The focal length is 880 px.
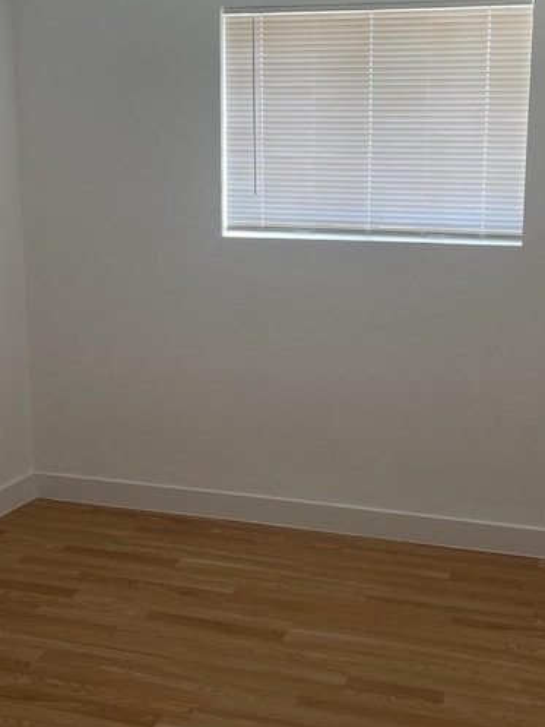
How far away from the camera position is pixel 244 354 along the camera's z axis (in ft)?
12.7

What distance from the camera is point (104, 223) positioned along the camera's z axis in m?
3.95

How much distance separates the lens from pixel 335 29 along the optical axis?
349cm

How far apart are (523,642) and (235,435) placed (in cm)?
154

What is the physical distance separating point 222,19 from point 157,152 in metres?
0.63

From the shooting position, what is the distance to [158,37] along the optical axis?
369 cm

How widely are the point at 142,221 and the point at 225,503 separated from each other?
4.28ft

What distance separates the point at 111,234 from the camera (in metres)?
3.95

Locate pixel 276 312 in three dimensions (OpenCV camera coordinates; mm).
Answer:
(21, -222, 3772)

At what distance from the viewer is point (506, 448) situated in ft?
11.6

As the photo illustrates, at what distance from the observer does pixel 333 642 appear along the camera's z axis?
298 centimetres

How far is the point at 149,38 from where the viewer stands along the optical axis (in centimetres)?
370

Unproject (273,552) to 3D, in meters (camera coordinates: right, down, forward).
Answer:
(0.01, 0.76, 3.68)

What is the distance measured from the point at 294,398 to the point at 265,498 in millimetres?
472

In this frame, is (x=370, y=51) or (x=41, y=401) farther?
(x=41, y=401)

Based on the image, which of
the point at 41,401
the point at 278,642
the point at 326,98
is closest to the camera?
the point at 278,642

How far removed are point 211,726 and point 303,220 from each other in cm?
200

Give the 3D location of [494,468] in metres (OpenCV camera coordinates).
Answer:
(0.90, 0.43, 3.56)

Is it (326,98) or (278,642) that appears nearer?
(278,642)

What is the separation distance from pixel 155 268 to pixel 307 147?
2.84ft

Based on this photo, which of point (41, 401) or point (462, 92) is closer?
point (462, 92)

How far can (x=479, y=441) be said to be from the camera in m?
3.56

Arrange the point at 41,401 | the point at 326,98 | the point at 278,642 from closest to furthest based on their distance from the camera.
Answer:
the point at 278,642 < the point at 326,98 < the point at 41,401
